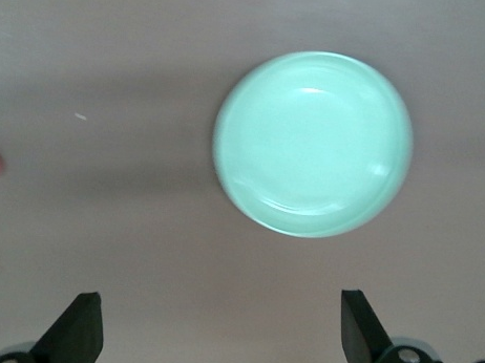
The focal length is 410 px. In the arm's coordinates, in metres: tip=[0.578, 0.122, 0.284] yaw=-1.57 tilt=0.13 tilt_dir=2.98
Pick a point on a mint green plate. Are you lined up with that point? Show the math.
Mint green plate: at (312, 141)
Where the gripper would land: (240, 142)
Error right in the picture ≈ 0.077 m
Error up in the picture ≈ -0.001 m
Picture right, in the arm's axes = (cos(yaw), sin(yaw)) = (cos(-1.57), sin(-1.57)) = (0.001, -1.000)
Picture up, in the arm's axes = (-sin(yaw), cos(yaw)) = (1.000, 0.001)
Move = error right * picture right + error up * picture up = 0.077 * (0.001, -1.000) + (-0.001) * (1.000, 0.001) = (-0.001, -0.077) m
New position = tip + move = (0.578, 0.122) + (-0.001, -0.077) = (0.577, 0.045) m
Length of the move = sqrt((-0.001)^2 + (-0.077)^2) = 0.077 m
Lined up (within 0.02 m)? 0.077 >= 0.02, so no
